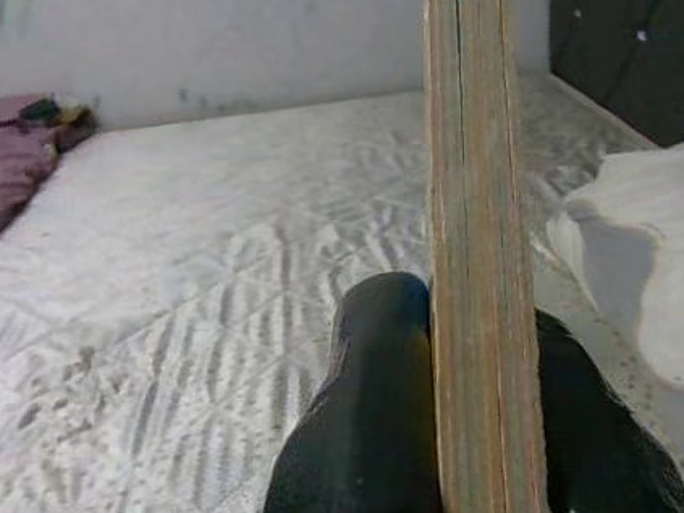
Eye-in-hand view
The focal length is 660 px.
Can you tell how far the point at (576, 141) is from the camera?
115.7 cm
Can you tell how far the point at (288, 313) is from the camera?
81.4 cm
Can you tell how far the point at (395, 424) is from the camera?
6.5 cm
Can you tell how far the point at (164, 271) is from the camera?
95.0 cm
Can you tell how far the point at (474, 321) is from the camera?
6.6 cm
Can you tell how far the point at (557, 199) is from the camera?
98.1 cm
